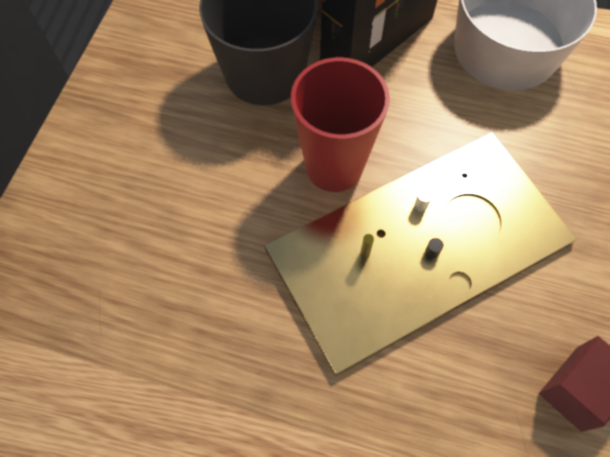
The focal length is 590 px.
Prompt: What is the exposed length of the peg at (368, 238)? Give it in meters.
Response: 0.029 m

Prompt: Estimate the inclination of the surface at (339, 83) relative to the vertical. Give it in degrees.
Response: 6°

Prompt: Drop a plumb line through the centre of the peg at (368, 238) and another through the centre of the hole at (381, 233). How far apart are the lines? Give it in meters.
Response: 0.022 m

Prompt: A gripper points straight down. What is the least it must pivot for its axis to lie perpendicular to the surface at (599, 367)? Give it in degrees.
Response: 0°

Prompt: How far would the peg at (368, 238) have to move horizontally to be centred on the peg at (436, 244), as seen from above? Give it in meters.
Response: 0.052 m

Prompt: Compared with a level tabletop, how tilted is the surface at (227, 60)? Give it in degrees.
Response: 83°

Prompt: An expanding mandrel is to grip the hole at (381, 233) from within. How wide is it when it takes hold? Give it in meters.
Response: 0.008 m

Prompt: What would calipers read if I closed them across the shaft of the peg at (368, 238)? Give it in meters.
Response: 0.008 m

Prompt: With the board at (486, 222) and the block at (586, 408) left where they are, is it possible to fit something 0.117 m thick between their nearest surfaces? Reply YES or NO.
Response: NO

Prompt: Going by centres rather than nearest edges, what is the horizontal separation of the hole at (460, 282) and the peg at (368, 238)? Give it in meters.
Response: 0.074 m

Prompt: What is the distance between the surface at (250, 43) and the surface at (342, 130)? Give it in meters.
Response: 0.133 m

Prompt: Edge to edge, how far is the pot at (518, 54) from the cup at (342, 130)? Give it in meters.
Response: 0.119 m

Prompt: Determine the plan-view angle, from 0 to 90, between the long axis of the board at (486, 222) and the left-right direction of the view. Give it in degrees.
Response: 29°

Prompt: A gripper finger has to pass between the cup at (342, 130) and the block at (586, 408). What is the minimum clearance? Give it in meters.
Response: 0.202 m

